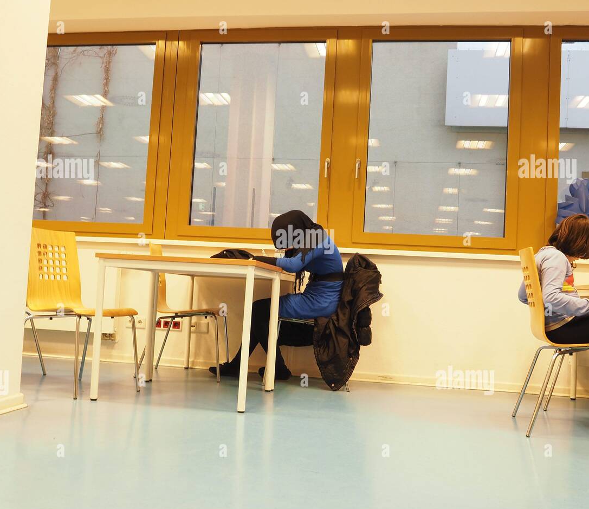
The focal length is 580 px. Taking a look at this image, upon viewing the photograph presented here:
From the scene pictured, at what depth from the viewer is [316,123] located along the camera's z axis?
4.42 metres

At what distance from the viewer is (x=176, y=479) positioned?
166cm

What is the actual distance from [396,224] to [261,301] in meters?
1.17

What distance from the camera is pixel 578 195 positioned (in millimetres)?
3889

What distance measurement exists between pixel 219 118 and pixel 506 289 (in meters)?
2.52

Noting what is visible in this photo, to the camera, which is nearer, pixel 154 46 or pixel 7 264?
pixel 7 264

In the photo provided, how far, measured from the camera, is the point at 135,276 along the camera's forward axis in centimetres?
441

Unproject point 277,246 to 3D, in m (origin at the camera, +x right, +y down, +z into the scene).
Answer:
(-0.11, -0.05, 3.70)

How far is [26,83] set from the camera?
2.59 metres

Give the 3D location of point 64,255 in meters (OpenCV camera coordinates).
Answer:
(-1.37, 0.01, 3.45)

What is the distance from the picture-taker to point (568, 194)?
13.1 ft

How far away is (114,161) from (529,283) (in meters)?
3.37

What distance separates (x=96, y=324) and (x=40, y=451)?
1.12 metres

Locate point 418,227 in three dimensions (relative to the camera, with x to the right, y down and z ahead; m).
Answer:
(0.91, -0.20, 4.23)

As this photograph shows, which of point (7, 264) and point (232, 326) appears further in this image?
point (232, 326)

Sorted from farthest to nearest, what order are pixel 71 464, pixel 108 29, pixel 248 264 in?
pixel 108 29, pixel 248 264, pixel 71 464

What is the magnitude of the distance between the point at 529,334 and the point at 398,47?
2319 millimetres

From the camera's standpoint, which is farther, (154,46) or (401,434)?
(154,46)

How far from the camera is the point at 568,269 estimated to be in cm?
256

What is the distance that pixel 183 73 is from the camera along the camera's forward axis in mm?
4615

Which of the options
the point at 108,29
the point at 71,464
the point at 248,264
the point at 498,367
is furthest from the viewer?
the point at 108,29

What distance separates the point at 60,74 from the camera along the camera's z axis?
4854 mm

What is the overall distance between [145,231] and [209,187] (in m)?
0.60
